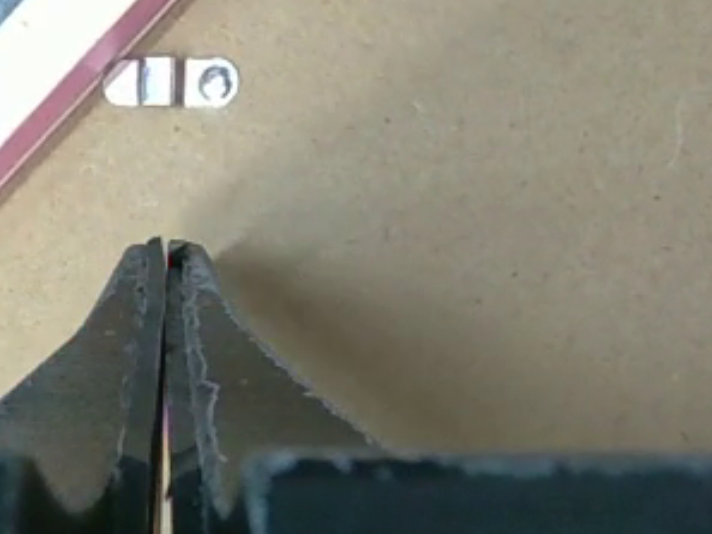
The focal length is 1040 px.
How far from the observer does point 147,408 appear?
0.087 meters

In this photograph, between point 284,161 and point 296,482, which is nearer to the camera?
point 296,482

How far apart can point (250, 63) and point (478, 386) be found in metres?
0.058

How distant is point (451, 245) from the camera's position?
0.490 feet

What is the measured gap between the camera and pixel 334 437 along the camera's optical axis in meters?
0.082

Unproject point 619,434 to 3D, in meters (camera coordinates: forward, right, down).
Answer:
(0.144, 0.033, 0.021)

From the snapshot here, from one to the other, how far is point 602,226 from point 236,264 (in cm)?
5.2

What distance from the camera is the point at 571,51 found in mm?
145

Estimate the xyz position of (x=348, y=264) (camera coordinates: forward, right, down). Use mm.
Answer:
(153, -2, -1)

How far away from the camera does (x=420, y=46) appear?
0.491 feet

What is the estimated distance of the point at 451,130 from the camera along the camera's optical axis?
5.87 inches

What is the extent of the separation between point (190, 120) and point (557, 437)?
69 mm

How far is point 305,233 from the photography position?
6.09 inches

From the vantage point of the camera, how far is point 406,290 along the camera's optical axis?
15.1 cm

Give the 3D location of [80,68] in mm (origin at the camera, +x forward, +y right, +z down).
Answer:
(156, -43, -31)

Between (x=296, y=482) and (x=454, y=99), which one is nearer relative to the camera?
(x=296, y=482)

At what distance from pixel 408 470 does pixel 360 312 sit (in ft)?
0.385

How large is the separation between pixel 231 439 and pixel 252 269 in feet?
0.258

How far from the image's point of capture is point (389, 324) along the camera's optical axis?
0.498 ft

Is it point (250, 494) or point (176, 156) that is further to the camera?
point (176, 156)

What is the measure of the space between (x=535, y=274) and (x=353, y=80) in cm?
3.7
